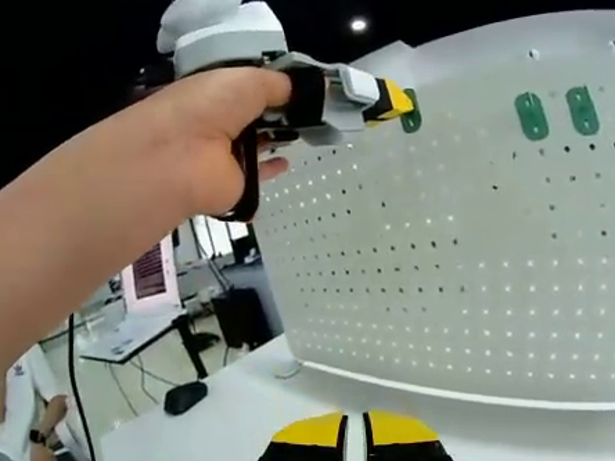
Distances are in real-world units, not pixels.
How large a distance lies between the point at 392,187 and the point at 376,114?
125 millimetres

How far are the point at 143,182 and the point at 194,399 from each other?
50.1 centimetres

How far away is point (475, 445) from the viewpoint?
20.3 cm

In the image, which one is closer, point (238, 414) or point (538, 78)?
point (538, 78)

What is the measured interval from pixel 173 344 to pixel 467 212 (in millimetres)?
3834

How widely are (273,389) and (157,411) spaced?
25.3 cm

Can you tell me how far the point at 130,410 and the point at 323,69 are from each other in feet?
9.186

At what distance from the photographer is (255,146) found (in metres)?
0.160

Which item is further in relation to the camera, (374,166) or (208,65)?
(374,166)

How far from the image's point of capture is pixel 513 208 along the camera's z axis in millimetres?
220

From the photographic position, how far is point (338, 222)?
37.8 centimetres

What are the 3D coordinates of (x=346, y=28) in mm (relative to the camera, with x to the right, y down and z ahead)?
(287, -2051, 2411)

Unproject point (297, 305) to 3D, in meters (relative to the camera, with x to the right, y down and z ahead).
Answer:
(-0.019, 0.125, 0.481)

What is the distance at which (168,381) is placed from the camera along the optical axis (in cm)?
225.2

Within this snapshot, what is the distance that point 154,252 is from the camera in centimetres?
78.4

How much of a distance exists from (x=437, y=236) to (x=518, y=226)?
88 mm

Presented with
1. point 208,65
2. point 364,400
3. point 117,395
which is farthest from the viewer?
point 117,395

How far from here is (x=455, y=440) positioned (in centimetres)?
22.2

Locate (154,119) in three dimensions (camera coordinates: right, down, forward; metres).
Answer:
(-0.059, -0.044, 0.096)

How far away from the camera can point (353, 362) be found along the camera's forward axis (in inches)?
16.21

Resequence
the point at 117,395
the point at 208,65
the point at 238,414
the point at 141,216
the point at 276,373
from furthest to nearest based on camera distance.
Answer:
the point at 117,395 > the point at 276,373 > the point at 238,414 > the point at 208,65 > the point at 141,216

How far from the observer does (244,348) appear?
258.2cm

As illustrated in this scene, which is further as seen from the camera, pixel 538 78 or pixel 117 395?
pixel 117 395
